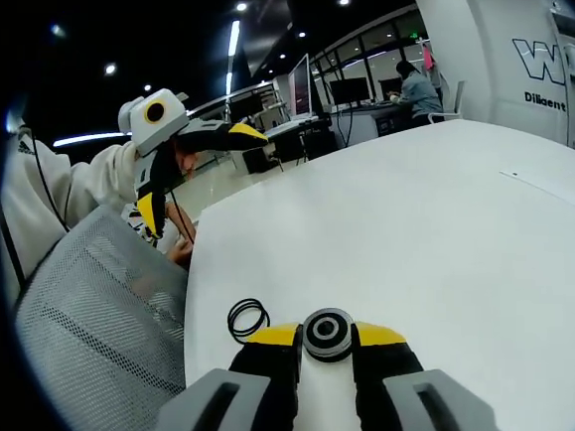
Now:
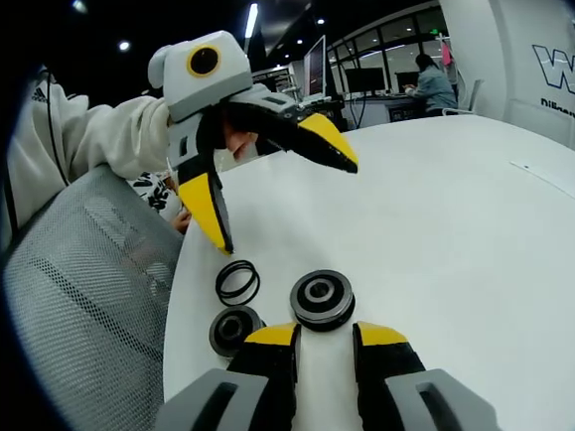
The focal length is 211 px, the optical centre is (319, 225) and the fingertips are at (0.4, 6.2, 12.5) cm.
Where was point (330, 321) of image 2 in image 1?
[335, 355]
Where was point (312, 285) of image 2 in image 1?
[319, 323]
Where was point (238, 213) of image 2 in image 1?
[235, 240]
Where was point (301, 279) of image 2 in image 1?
[309, 317]
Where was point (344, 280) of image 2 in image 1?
[346, 316]
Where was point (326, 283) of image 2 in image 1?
[331, 321]
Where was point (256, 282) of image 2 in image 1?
[266, 320]
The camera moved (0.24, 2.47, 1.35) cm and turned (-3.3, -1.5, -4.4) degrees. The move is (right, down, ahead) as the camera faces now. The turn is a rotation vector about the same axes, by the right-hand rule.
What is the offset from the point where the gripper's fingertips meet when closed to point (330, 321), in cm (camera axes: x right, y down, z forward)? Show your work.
In image 1: (335, 355)
Lens distortion: too large to triangulate
Estimated depth ≈ 11.9 cm
Right of the camera ≈ 0.7 cm
Down from the camera ≈ 5.9 cm
From the fingertips = (right, down, depth) - fingertips = (0.7, 5.9, 11.9) - (0.4, 6.2, 12.5) = (0.3, -0.3, -0.6) cm
Between the fingers? yes
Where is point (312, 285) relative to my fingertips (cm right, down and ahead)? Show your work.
In image 1: (319, 323)
Lens distortion: too large to triangulate
Estimated depth ≈ 13.6 cm
Right of the camera = (x - centre x) * depth / focal length = (312 - 319) * 13.6 / 211 = -0.5 cm
Down from the camera = (y - centre y) * depth / focal length = (285 - 225) * 13.6 / 211 = 3.9 cm
From the fingertips = (right, down, depth) - fingertips = (-0.5, 3.9, 13.6) - (0.4, 6.2, 12.5) = (-0.9, -2.3, 1.1) cm
Between the fingers? no
